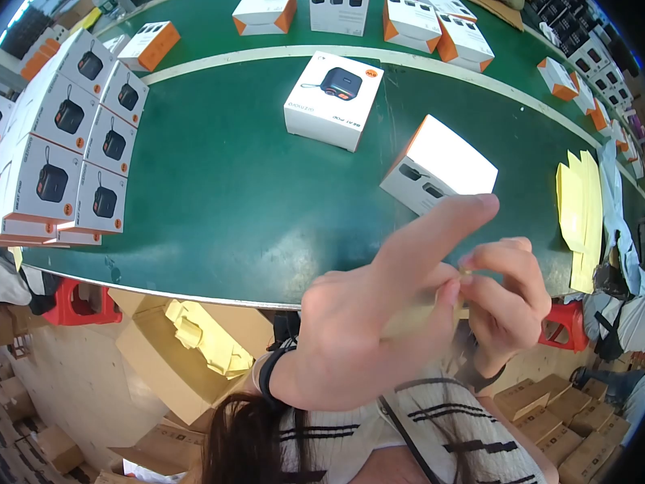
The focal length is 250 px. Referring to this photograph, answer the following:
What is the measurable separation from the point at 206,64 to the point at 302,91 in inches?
9.66

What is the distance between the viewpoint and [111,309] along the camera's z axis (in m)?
0.921

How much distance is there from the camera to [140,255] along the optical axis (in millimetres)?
315

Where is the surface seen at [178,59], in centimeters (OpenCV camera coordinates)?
(-29.3, -39.3, 35.3)

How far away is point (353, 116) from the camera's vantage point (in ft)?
0.864

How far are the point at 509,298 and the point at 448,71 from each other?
17.35 inches

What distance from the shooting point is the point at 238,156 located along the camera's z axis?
1.058ft

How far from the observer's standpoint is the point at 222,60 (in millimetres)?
336

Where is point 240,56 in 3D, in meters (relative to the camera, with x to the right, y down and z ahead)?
(-0.138, -0.332, 0.333)

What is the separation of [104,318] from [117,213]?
1.119 metres

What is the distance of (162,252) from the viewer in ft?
1.025

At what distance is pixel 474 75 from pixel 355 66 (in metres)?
0.288

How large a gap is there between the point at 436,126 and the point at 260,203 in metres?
0.233

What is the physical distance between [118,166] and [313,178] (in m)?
0.327

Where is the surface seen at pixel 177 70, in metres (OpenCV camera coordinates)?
(-0.274, -0.340, 0.336)

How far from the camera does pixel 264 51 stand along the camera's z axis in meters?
0.335

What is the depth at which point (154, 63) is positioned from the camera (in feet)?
1.109

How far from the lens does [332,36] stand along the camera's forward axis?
0.348 meters
